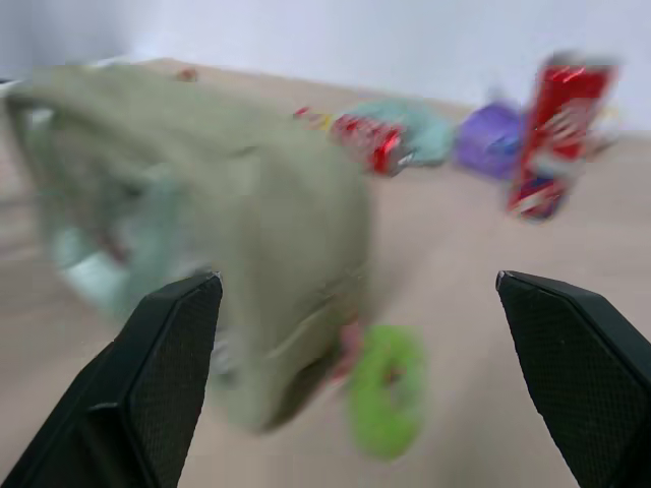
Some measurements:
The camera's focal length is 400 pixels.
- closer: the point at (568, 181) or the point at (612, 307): point at (612, 307)
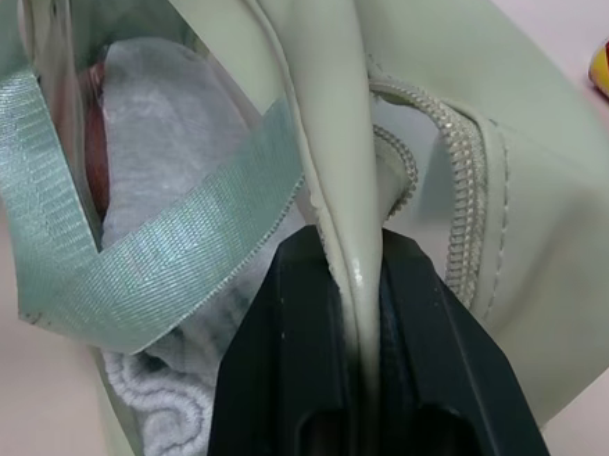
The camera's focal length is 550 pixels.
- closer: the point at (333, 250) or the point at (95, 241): point at (333, 250)
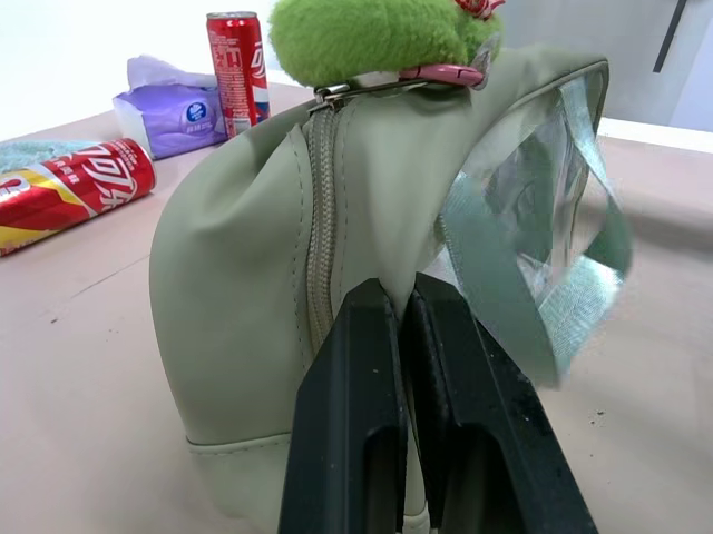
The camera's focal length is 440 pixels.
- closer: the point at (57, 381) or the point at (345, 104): point at (345, 104)
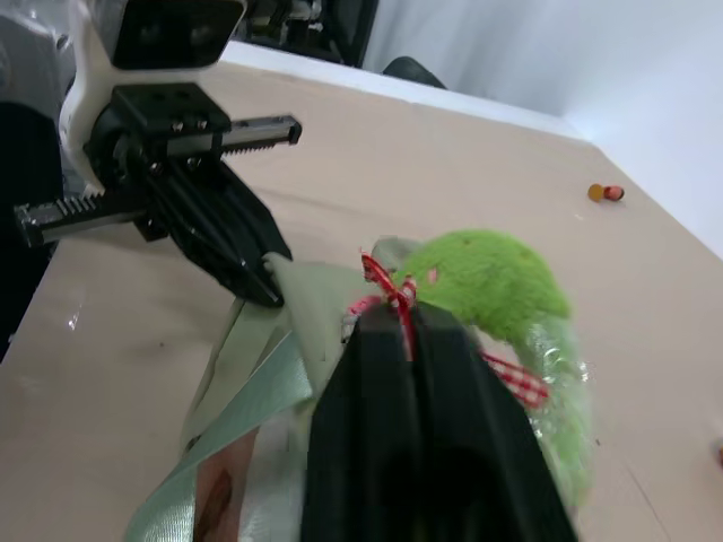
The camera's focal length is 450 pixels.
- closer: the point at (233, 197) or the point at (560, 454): point at (560, 454)
